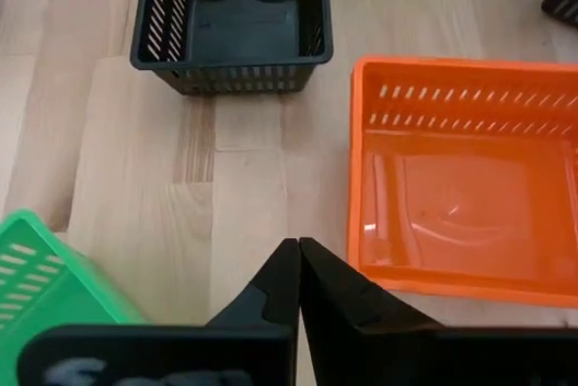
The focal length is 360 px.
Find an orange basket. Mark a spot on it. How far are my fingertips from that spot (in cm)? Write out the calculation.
Where the fingertips would meet: at (295, 252), depth ≈ 10.9 cm
Orange basket: at (480, 200), depth ≈ 21.0 cm
Forward = object depth - fingertip depth = 21.0 - 10.9 = 10.1 cm
Right of the fingertips ≈ 11.9 cm
Down from the fingertips ≈ -1.3 cm
Total distance = sqrt(forward^2 + right^2 + down^2) = sqrt(10.1^2 + 11.9^2 + (-1.3)^2) = 15.7 cm
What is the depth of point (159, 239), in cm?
22.0
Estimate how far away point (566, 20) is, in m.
0.239
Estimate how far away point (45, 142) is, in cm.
24.5
